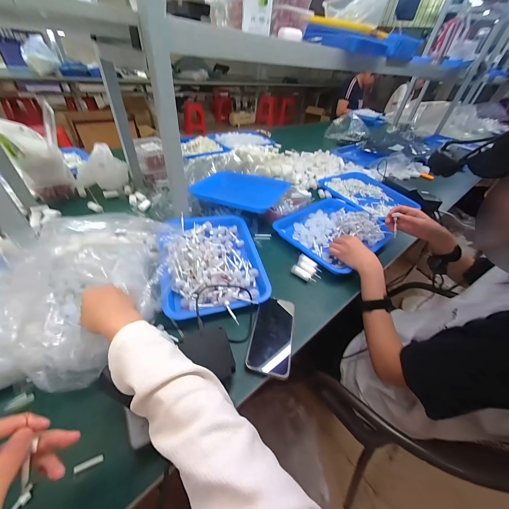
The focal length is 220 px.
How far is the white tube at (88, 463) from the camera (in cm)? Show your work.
Edge pixels: (72, 471), (104, 457)
True span across the view ≈ 4.4 cm
Span in pixels = √((104 - 72)² + (471 - 457)²) = 35 px
Depth = focal length · true span / span in pixels = 220 · 4.4 / 35 = 27.7 cm
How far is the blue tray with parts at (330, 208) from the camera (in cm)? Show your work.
Edge pixels: (277, 220), (350, 272)
True span across the view ≈ 28.0 cm
Span in pixels = √((350 - 277)² + (272 - 220)²) = 90 px
Depth = focal length · true span / span in pixels = 220 · 28.0 / 90 = 68.4 cm
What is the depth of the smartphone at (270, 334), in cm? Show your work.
Edge pixels: (283, 300), (265, 375)
True span across the view ≈ 14.9 cm
Span in pixels = √((283 - 265)² + (375 - 300)²) = 77 px
Depth = focal length · true span / span in pixels = 220 · 14.9 / 77 = 42.6 cm
